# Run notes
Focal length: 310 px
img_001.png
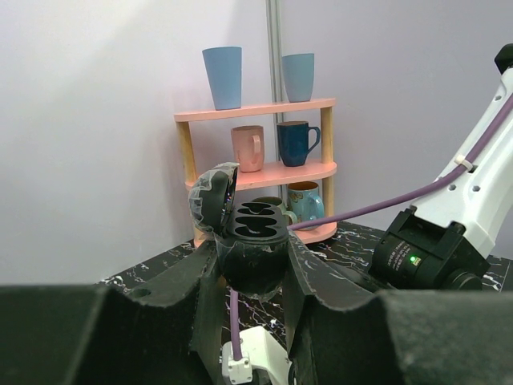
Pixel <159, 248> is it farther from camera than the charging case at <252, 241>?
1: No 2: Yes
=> 2
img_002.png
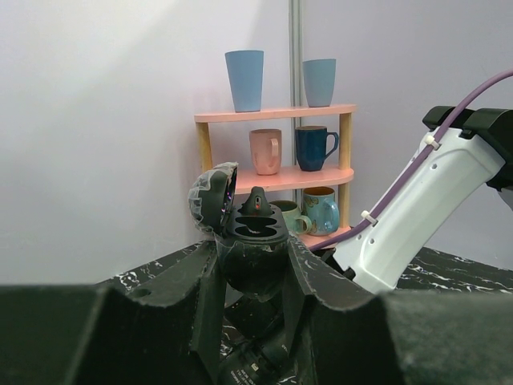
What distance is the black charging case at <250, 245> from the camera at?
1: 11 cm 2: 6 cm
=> 1
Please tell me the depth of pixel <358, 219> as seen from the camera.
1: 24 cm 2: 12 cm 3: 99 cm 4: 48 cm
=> 3
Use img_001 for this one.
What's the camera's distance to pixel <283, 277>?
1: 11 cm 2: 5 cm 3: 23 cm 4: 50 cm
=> 1
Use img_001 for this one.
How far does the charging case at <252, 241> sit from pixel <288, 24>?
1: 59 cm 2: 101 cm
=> 2
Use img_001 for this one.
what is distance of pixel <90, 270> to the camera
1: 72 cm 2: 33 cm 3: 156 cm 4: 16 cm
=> 1
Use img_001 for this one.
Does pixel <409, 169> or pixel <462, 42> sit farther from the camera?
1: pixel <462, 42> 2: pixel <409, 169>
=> 2
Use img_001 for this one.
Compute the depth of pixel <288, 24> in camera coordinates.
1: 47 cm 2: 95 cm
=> 2
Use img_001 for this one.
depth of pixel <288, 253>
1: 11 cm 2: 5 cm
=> 1
